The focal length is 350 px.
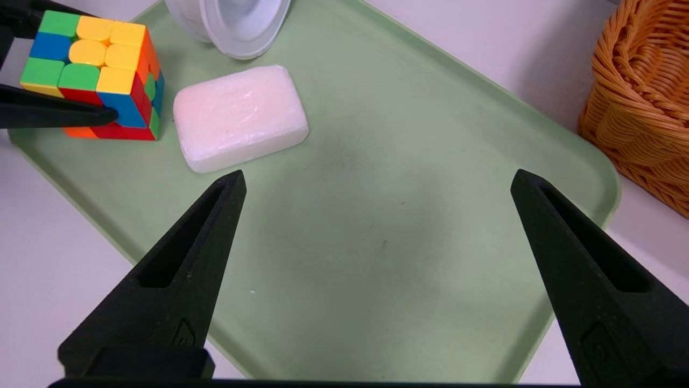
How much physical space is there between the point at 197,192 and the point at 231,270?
0.204ft

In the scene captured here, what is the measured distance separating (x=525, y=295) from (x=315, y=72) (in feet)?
0.744

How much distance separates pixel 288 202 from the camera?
0.804ft

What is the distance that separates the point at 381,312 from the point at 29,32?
299 mm

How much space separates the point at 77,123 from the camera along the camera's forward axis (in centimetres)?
20.5

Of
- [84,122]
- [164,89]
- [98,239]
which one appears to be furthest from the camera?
[164,89]

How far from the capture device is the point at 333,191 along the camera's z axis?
0.249 m

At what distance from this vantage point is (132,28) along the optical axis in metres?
0.216

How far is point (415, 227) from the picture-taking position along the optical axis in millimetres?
242

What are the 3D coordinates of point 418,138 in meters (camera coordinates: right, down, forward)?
(0.054, -0.044, 0.266)

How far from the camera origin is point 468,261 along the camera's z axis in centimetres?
23.4

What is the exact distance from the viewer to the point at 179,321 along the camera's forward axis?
0.068m

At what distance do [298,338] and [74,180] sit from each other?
19.5cm

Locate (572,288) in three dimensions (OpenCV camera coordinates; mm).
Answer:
(53, 22, 82)

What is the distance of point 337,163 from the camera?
257 millimetres

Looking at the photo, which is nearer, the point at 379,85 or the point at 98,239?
the point at 98,239

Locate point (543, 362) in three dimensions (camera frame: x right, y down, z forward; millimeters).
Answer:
(123, 104, 217)

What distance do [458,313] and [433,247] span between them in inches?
1.76

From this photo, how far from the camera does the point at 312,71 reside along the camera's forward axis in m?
0.285

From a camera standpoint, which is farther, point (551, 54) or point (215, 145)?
point (551, 54)

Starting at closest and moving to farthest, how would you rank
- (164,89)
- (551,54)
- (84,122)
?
1. (84,122)
2. (164,89)
3. (551,54)

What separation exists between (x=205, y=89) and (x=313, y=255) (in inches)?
5.38

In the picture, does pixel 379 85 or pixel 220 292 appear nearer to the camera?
pixel 220 292
